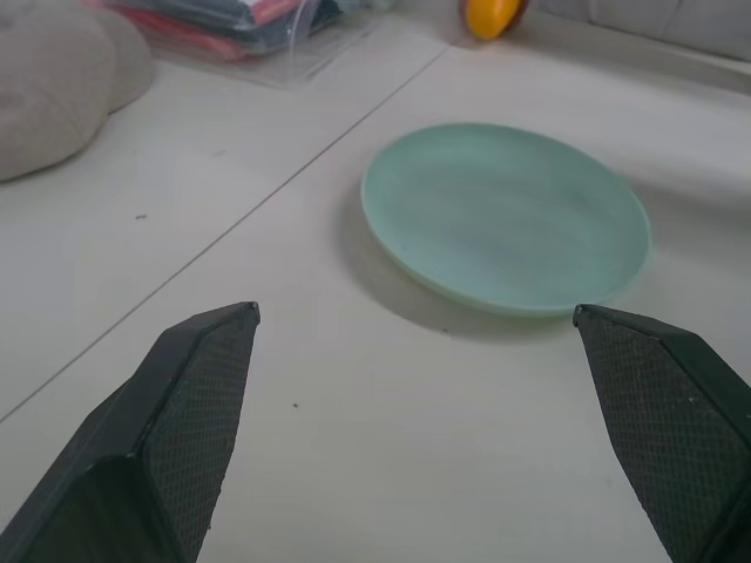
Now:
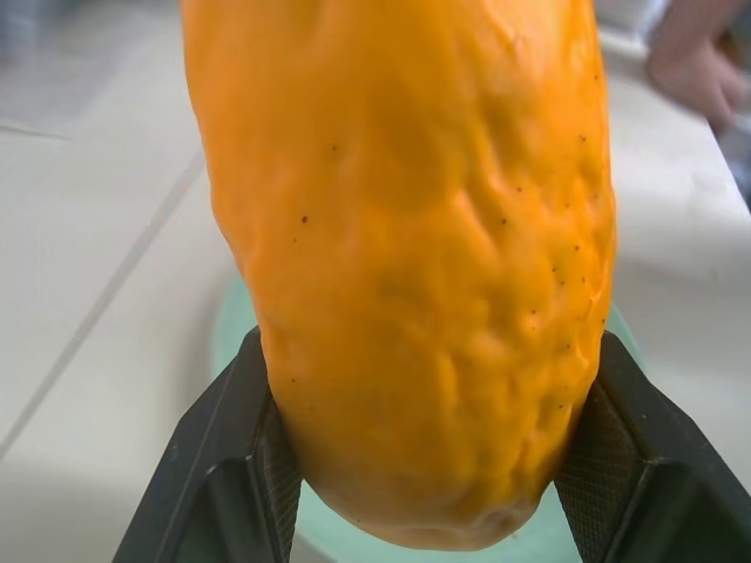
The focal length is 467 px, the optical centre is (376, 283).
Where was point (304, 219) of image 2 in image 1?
out of view
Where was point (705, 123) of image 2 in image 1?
out of view
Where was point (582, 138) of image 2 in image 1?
out of view
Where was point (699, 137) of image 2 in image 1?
out of view
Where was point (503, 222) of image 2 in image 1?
out of view
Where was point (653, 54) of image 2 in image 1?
out of view
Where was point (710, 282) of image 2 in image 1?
out of view
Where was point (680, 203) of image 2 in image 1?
out of view
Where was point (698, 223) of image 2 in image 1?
out of view
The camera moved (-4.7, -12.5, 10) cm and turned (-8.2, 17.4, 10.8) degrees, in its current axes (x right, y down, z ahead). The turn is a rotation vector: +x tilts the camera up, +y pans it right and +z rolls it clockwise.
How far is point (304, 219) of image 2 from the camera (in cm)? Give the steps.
Same point in image 1: out of view, so can't triangulate
Depth ≈ 5.4 cm
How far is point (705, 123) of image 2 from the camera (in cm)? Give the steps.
Same point in image 1: out of view, so can't triangulate
Depth ≈ 48.1 cm
